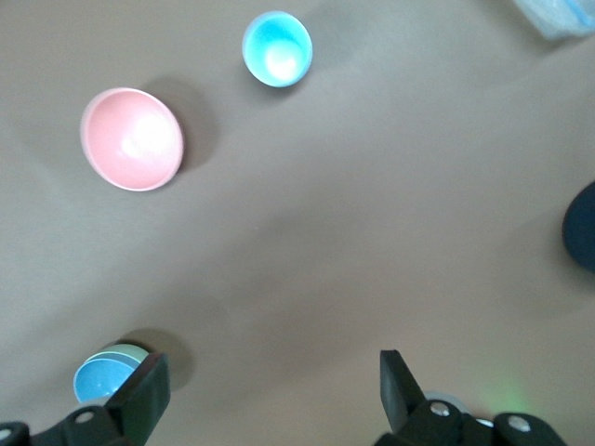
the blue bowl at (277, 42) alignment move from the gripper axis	Left by 1.5 centimetres; up by 26.0 centimetres.
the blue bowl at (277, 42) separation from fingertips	42.3 centimetres.
